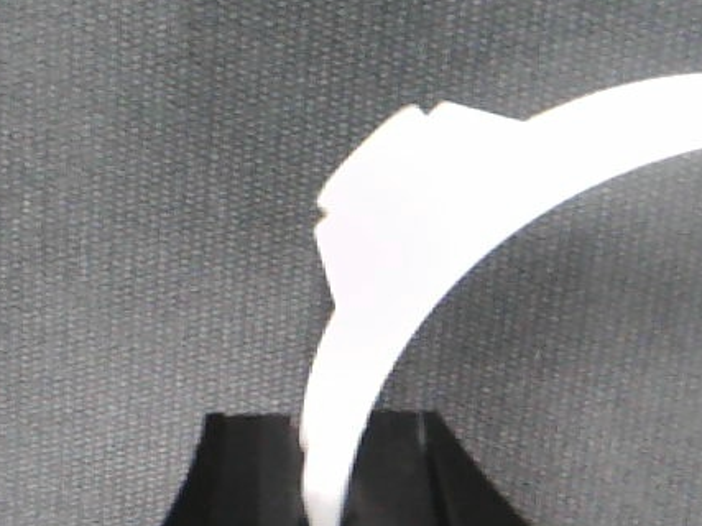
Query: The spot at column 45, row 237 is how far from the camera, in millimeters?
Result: Approximately 172 mm
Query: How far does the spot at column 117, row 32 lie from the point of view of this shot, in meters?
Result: Approximately 0.164 m
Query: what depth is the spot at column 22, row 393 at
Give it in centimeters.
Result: Approximately 17.9 cm
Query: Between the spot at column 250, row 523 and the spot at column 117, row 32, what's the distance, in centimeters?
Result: Approximately 11.2 cm
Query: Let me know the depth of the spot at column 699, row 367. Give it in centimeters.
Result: Approximately 17.5 cm
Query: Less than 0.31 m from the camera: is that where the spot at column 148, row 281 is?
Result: Yes
